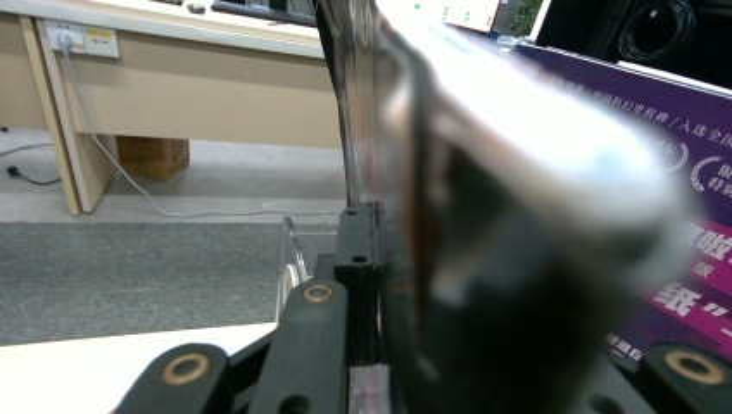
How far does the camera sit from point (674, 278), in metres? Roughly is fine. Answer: Roughly 0.16 metres.
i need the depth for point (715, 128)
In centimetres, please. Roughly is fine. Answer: Roughly 14 centimetres.
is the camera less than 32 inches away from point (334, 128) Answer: No.
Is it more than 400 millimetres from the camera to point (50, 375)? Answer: No.
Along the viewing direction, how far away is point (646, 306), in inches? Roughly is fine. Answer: Depth: 6 inches.
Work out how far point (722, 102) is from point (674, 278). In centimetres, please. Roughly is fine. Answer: Estimated: 7 centimetres.
